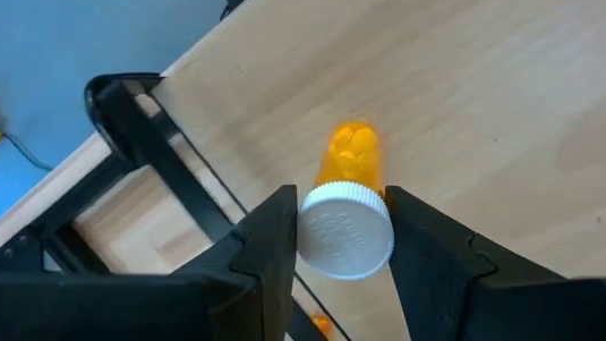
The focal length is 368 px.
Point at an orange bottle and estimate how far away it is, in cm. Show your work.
Position in the image: (347, 188)
Edges: (303, 200), (384, 200)
Size in pixels = 384 - 303 = 81 px
Actual size ≈ 2.1 cm
Depth = focal length * actual size / size in pixels = 368 * 2.1 / 81 = 9.5 cm
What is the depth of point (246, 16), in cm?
15.1
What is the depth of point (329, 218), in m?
0.091
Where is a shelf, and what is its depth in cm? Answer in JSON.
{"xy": [514, 58], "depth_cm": 14.3}
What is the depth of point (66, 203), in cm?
31.7
